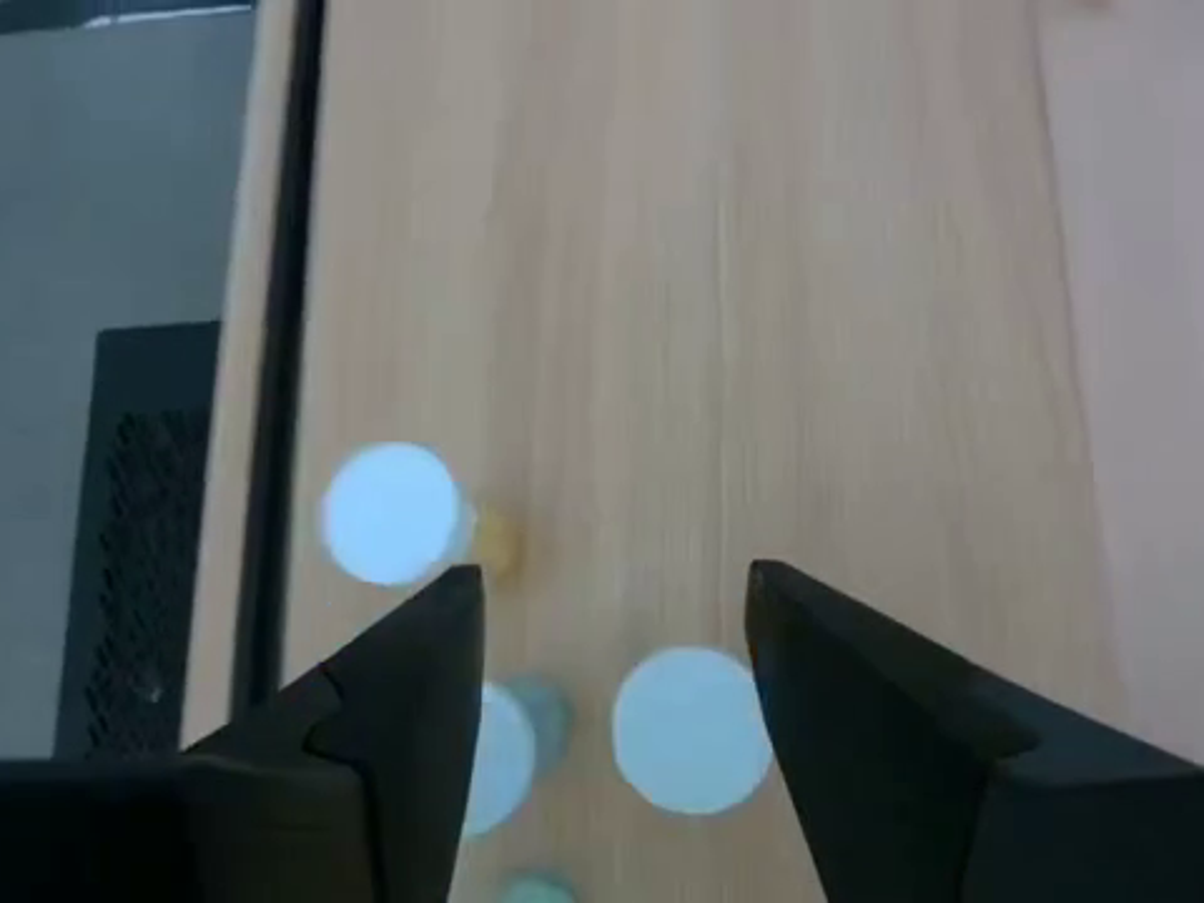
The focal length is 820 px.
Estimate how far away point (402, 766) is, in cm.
6.7
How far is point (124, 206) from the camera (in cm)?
128.6
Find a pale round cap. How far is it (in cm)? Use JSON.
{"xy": [507, 738], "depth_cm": 13.8}
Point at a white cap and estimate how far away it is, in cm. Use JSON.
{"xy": [691, 741], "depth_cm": 13.1}
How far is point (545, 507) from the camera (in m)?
0.207
